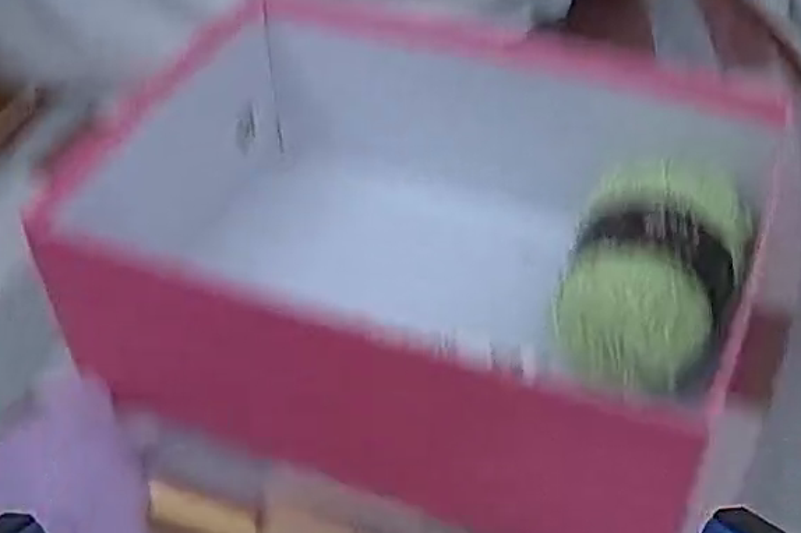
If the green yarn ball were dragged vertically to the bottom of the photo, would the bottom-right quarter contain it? yes
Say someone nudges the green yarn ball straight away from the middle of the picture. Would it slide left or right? right
